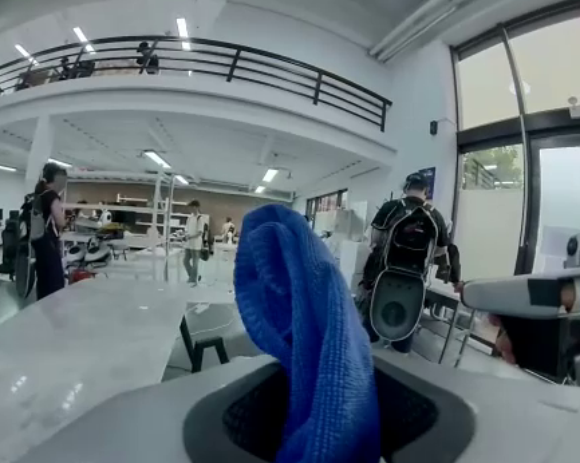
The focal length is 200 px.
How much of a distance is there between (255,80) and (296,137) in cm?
104.6

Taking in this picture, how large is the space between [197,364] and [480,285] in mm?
906

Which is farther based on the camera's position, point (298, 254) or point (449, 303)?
point (449, 303)

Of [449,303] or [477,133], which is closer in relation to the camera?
[449,303]

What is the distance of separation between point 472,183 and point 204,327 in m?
3.60

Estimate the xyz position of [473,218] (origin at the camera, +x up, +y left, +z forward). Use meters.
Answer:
(0.227, -2.214, 1.860)

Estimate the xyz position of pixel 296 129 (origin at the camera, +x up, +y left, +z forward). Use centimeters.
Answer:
(138.1, -5.5, 263.2)

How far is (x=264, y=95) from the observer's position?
2.42 meters

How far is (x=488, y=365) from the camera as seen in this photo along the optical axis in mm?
1090

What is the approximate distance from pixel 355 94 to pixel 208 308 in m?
3.94

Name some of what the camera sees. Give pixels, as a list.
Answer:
- cloth [304,351]

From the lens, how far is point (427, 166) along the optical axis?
2.33 m

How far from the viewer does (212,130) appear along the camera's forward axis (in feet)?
10.91

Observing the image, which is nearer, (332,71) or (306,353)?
(306,353)

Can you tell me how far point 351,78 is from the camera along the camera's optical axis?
3.00 metres

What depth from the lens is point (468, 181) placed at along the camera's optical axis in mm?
1987

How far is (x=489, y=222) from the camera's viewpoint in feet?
5.41

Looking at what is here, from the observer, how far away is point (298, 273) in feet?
0.30
